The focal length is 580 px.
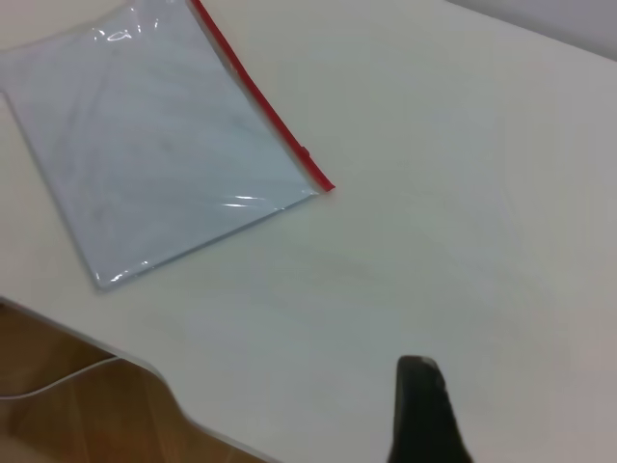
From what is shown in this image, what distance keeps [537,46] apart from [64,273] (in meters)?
0.59

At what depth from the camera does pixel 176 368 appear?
47.2cm

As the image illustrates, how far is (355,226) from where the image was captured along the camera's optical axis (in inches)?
21.91

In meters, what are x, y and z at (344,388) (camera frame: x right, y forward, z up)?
(0.033, 0.475, -0.123)

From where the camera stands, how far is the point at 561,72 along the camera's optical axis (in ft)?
2.26

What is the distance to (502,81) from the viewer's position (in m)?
0.67

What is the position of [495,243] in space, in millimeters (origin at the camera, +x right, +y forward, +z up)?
(182, 560, -7)

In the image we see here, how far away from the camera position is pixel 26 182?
1.807 ft

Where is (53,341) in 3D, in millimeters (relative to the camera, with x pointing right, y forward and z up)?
(-553, 1310, -234)

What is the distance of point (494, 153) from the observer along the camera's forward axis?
617 mm

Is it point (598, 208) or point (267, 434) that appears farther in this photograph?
point (598, 208)

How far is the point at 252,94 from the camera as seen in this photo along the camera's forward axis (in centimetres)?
63.0

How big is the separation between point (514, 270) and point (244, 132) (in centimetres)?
29.6

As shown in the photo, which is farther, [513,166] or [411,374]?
[513,166]

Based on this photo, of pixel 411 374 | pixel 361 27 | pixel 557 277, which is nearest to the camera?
pixel 411 374

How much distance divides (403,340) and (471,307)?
0.240 feet

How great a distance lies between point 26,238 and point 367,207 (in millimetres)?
311

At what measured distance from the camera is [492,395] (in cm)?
48.3

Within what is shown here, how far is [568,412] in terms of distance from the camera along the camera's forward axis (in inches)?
18.93

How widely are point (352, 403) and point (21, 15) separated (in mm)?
554

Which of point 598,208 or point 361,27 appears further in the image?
point 361,27

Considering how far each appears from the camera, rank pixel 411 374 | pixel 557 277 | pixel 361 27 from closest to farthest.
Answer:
pixel 411 374 < pixel 557 277 < pixel 361 27

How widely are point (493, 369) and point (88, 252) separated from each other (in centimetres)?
36.2
